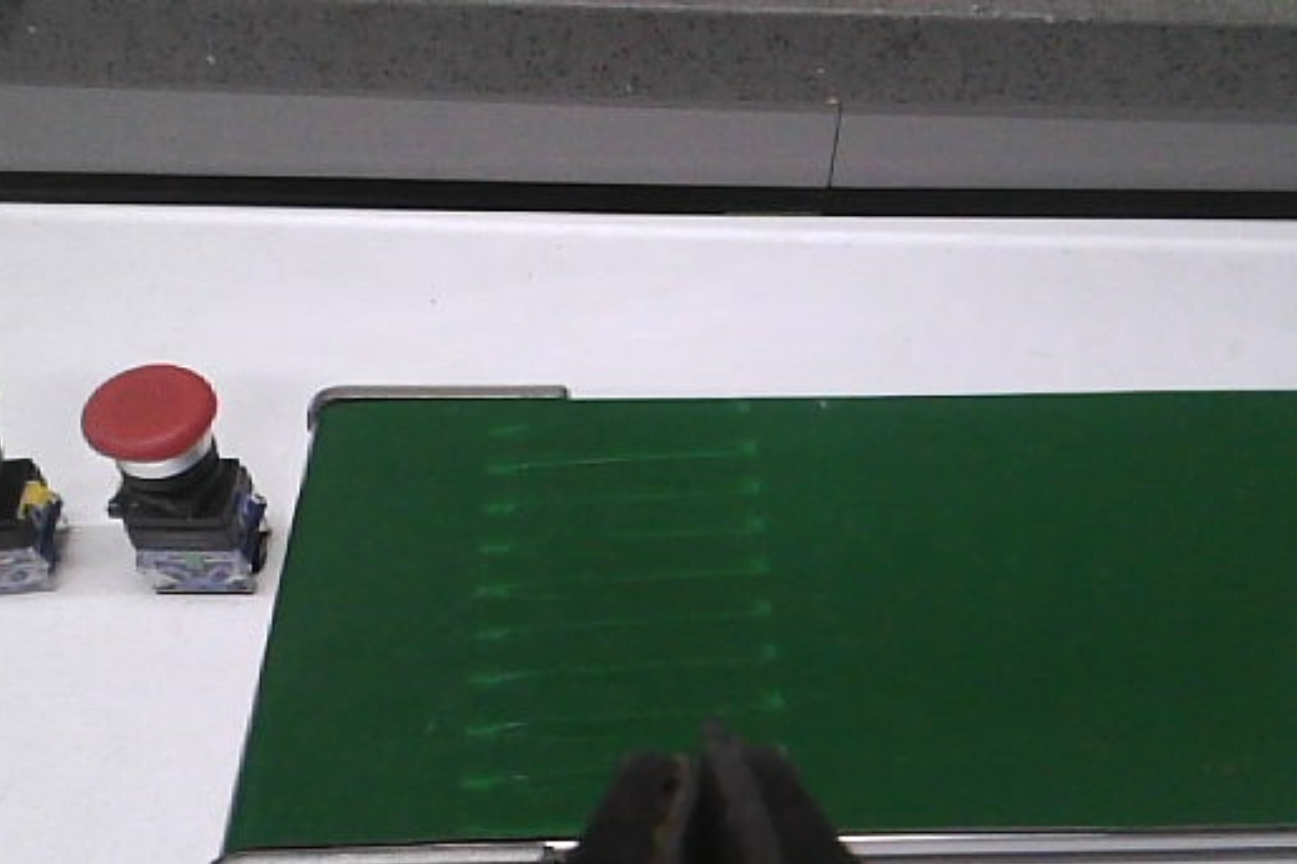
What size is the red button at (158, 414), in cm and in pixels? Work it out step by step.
True span ≈ 3.7 cm
Edge pixels: (84, 414), (215, 414)
Span in the image = 215 − 84 = 131 px
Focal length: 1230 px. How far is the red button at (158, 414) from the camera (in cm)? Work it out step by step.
Distance from the camera = focal length × true span ÷ span in the image = 1230 × 3.7 ÷ 131 = 34.7 cm
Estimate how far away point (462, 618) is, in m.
0.331
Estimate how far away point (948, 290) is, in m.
0.528
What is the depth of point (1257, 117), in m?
0.529
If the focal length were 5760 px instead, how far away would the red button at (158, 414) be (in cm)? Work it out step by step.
Distance from the camera = focal length × true span ÷ span in the image = 5760 × 3.7 ÷ 131 = 162.7 cm
